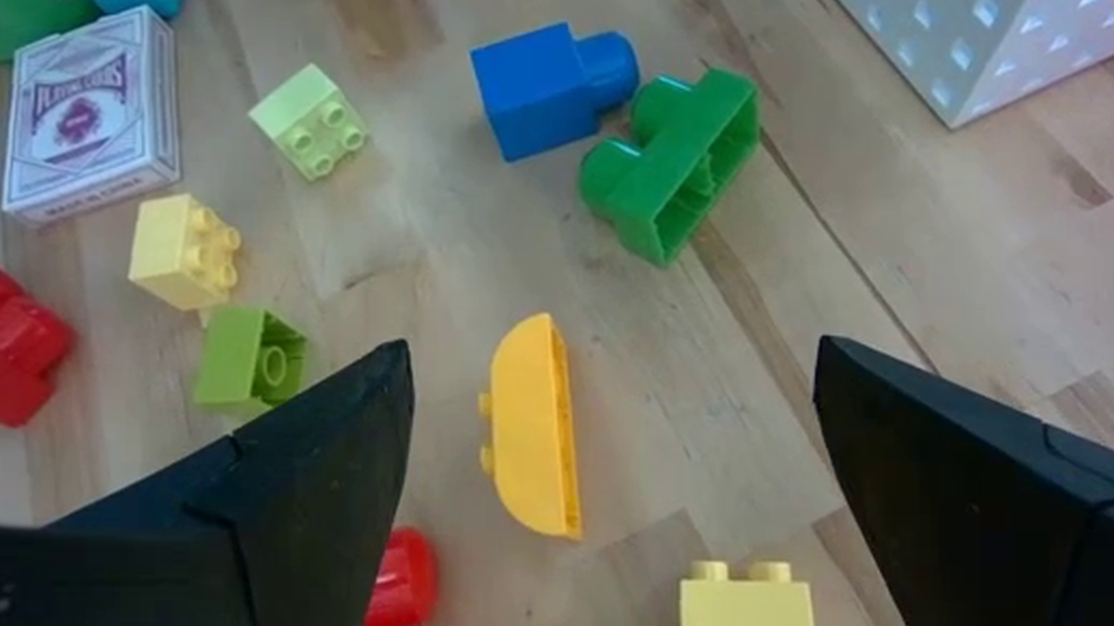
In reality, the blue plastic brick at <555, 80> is 6 centimetres wide.
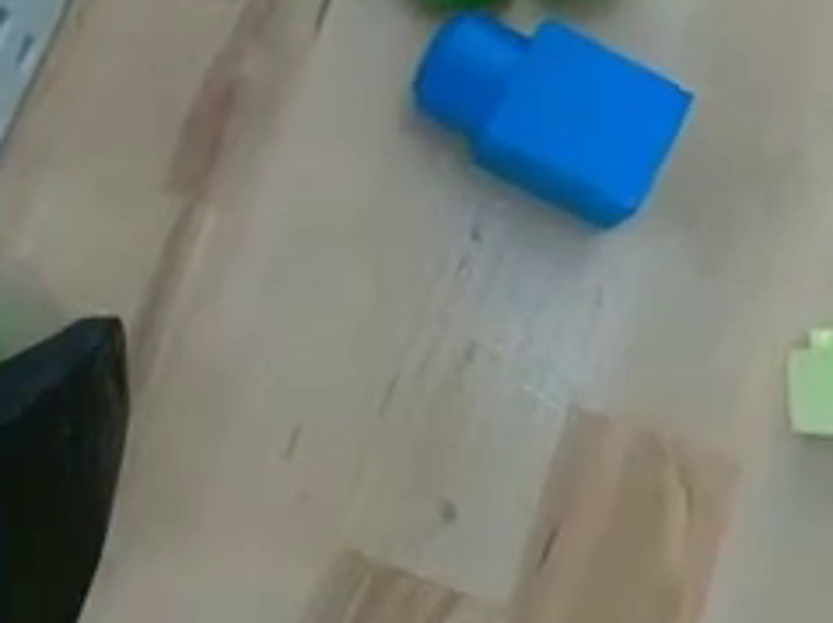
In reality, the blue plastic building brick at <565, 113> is 4 centimetres wide.
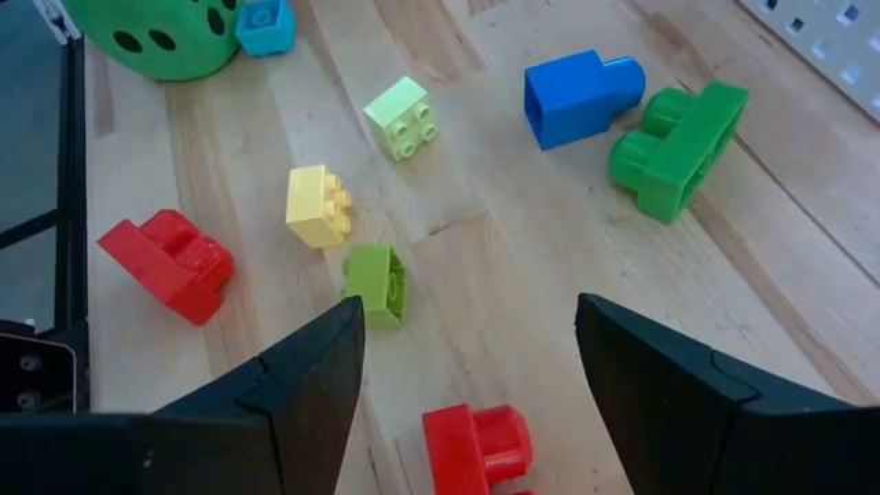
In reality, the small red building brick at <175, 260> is 4 centimetres wide.
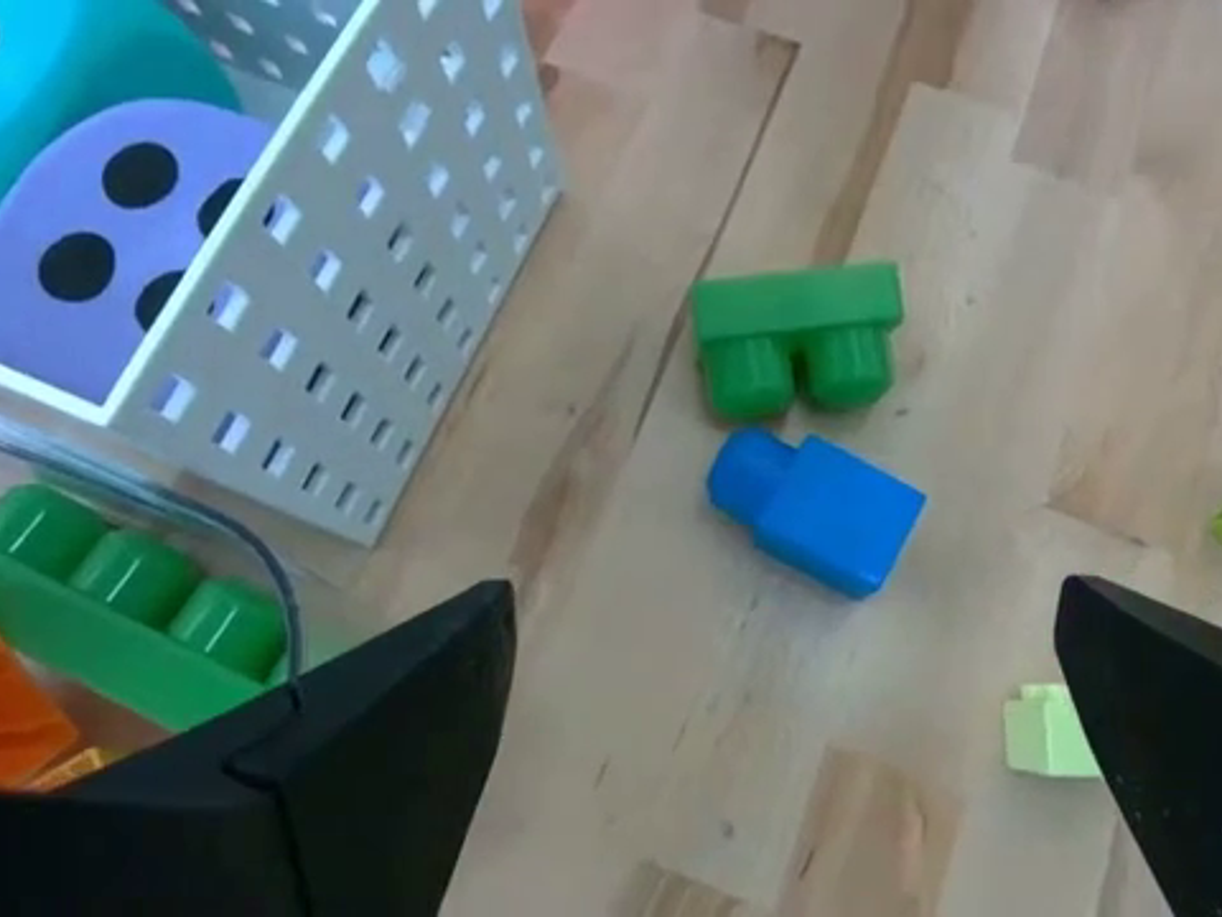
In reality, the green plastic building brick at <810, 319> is 6 centimetres wide.
